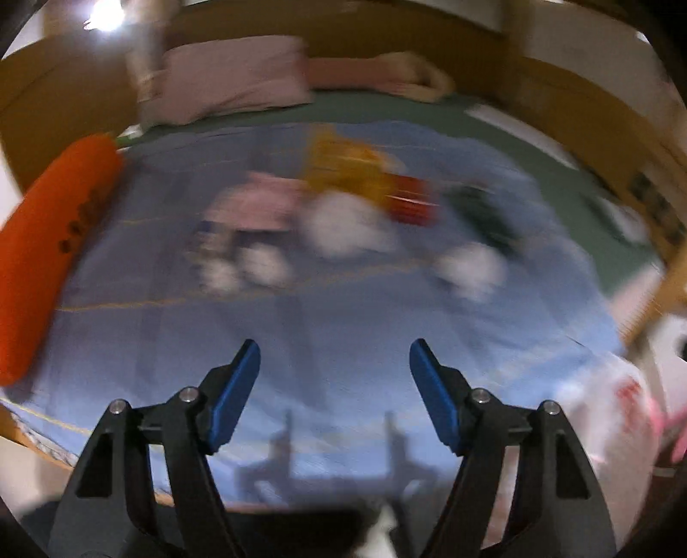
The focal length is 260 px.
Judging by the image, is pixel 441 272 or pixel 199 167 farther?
pixel 199 167

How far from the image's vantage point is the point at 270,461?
6.43 inches

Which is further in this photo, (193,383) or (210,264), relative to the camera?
(210,264)

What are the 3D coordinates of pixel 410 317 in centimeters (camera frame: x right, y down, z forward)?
(7.6, 4.0, 25.1)

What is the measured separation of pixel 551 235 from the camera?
350 mm

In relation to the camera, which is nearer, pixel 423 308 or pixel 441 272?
pixel 423 308

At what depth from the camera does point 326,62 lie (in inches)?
30.60

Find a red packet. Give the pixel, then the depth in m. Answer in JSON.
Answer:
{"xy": [412, 198], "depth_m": 0.339}

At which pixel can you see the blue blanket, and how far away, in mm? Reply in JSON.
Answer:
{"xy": [343, 327], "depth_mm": 242}

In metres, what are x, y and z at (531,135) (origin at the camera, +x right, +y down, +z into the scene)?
(0.881, -0.625, 0.799)

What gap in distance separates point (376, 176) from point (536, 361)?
29.0cm

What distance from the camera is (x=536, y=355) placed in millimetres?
219

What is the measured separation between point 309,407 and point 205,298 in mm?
151

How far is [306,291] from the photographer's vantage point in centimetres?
26.5

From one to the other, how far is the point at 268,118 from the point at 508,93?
1.55 metres

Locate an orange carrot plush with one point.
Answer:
(52, 241)

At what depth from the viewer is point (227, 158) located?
443 millimetres

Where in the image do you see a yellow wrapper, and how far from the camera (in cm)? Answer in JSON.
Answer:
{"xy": [343, 170], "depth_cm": 28.9}

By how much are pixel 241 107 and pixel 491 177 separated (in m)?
0.69

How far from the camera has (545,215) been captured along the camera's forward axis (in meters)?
0.39

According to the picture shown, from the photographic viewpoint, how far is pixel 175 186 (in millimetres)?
383
